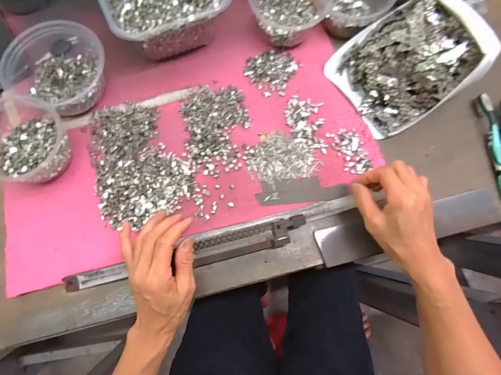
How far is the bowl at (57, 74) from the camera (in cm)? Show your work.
Edges: (0, 68), (104, 68)
True size ~ 15.5 cm
Apparent size = 104 - 0 = 104 px
Focal length ~ 280 px
Depth = focal length * true size / apparent size = 280 * 15.5 / 104 = 41.7 cm
